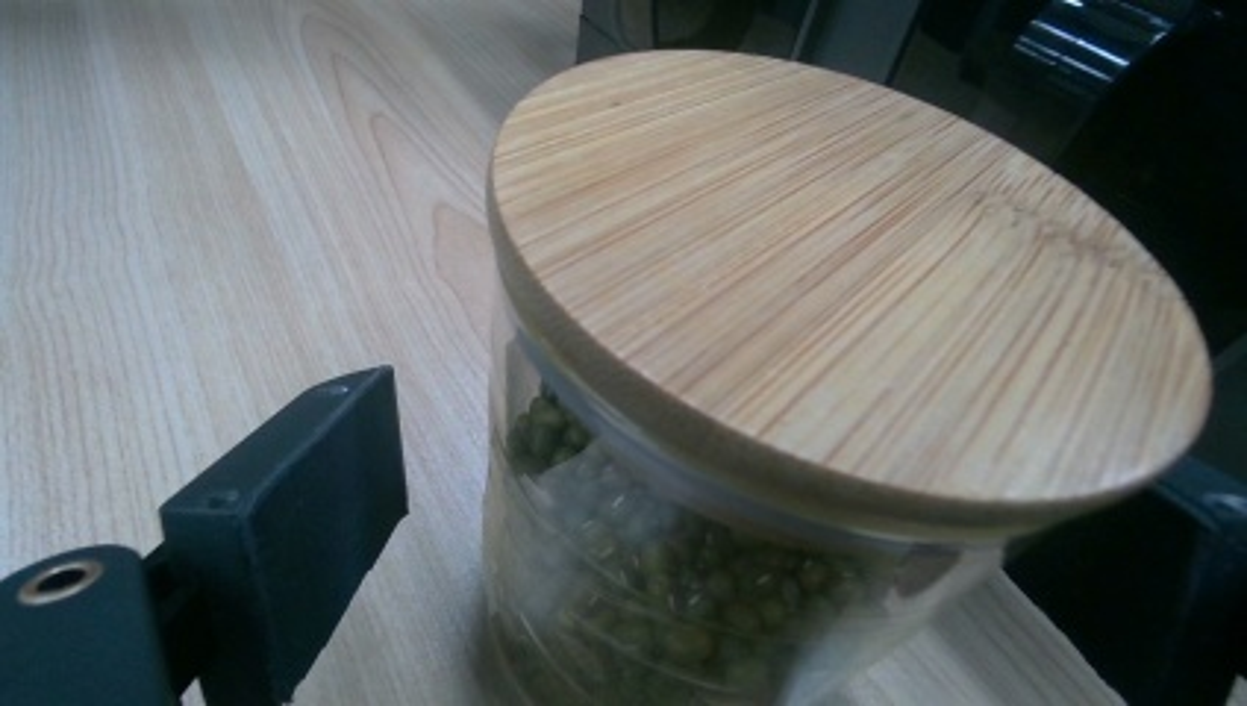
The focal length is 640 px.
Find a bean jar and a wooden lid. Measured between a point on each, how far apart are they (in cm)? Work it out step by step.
Bean jar: pixel (851, 360), depth ≈ 4.9 cm
Wooden lid: pixel (819, 280), depth ≈ 5.5 cm
Gap in the image plane ≈ 0.7 cm
Depth gap = 5.5 − 4.9 = 0.6 cm
Straight-line distance = √(gap in the image plane² + depth gap²) = √(0.7² + 0.6²) = 0.9 cm
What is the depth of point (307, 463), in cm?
6.3
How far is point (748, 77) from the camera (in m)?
0.084
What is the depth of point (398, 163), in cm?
22.2
